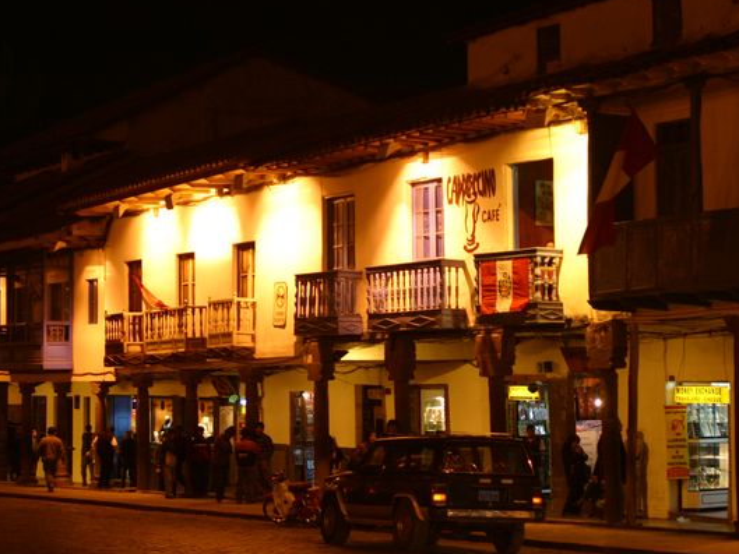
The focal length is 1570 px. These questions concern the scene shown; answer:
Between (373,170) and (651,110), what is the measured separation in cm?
860

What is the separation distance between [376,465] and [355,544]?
1653 millimetres

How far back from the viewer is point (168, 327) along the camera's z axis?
39.8 metres

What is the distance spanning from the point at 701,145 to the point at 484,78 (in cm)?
977

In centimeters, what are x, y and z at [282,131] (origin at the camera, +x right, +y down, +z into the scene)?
(-231, -388, 4202)

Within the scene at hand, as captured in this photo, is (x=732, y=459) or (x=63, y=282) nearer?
(x=732, y=459)

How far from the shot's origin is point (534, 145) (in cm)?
2933

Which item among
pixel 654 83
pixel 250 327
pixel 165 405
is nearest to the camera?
pixel 654 83

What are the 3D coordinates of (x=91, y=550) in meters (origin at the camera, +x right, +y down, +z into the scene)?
(-4.18, 4.11, 23.55)

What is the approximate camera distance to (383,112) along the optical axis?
35.7 m

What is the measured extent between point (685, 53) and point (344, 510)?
889 centimetres

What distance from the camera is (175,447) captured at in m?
38.8

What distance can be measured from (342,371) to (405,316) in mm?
6424

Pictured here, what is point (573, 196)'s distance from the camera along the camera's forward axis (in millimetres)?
28308

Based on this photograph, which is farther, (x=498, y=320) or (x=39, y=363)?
(x=39, y=363)

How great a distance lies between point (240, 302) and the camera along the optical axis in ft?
122

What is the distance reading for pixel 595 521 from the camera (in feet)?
93.2

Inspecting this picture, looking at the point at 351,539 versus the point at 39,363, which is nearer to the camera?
the point at 351,539

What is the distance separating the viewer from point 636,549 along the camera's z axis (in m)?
23.1

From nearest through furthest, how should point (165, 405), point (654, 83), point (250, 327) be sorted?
1. point (654, 83)
2. point (250, 327)
3. point (165, 405)

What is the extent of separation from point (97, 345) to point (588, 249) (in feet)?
74.9

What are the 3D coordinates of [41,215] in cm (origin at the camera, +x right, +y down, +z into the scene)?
(-1007, -188, 4833)

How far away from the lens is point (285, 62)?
50816 mm
